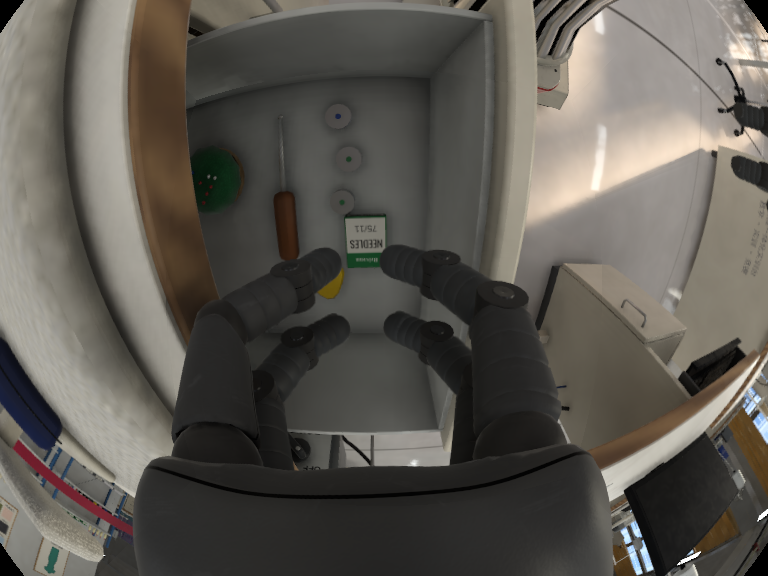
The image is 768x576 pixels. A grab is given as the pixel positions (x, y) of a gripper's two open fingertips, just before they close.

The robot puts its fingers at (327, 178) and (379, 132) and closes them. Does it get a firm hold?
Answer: No

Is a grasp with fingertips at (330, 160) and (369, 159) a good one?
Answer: Yes

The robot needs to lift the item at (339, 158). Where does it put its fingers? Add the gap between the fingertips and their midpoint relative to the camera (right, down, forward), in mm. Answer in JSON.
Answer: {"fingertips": [[339, 139], [359, 178]], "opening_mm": 46, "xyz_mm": [-35, -132, 263]}

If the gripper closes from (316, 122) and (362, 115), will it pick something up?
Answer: Yes

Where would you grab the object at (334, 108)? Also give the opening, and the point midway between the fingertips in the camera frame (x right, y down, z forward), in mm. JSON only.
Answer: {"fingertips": [[312, 119], [366, 115]], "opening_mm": 55, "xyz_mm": [-45, -172, 240]}

